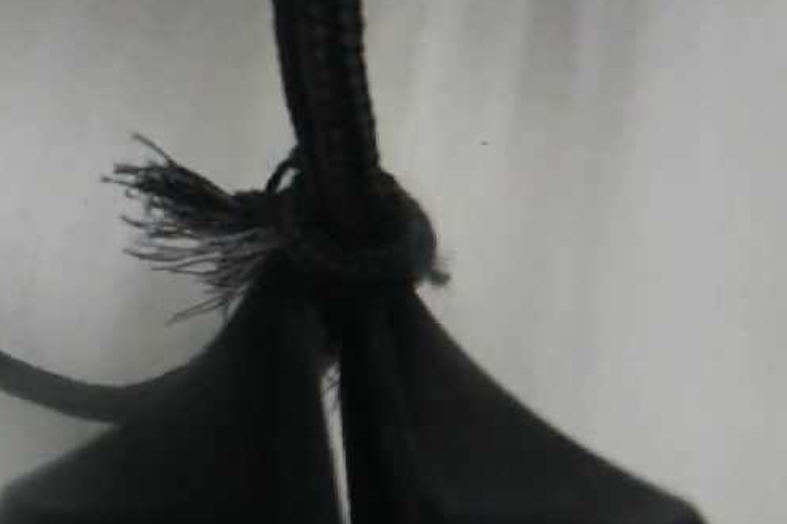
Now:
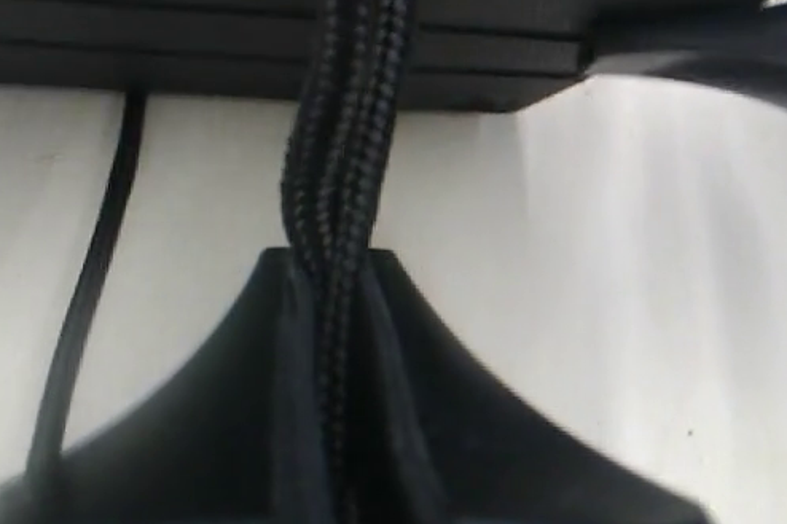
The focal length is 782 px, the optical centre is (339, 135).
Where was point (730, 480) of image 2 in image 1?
[510, 181]
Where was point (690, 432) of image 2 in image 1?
[484, 143]
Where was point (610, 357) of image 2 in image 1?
[422, 69]
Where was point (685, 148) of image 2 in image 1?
out of view
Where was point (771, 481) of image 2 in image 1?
[547, 185]
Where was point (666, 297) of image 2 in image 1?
[488, 18]
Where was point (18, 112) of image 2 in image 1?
out of view
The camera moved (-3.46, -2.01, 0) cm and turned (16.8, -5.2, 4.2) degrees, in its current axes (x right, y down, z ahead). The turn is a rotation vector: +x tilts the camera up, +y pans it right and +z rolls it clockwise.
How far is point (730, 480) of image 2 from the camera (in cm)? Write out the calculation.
In image 1: (510, 181)
Lens distortion: small
With the camera's turn undone = (510, 181) rotated by (-16.8, 5.2, -4.2) degrees = (612, 410)
Parallax in x = 612 - 730 = -118 px
Pixels from centre = 612 - 339 = 273 px
Depth = (focal length * move right - pixels from centre * move ahead) / parallax = (782 * (-3.46) - 273 * 0) / (-118) = (-2705.72 - 0) / (-118) = -2705.72 / (-118) = 22.9 cm
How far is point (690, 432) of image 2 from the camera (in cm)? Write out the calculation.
In image 1: (484, 143)
Lens distortion: small
With the camera's turn undone = (484, 143) rotated by (-16.8, 5.2, -4.2) degrees = (577, 368)
Parallax in x = 577 - 690 = -113 px
Pixels from centre = 577 - 339 = 238 px
Depth = (focal length * move right - pixels from centre * move ahead) / parallax = (782 * (-3.46) - 238 * 0) / (-113) = (-2705.72 - 0) / (-113) = -2705.72 / (-113) = 23.9 cm
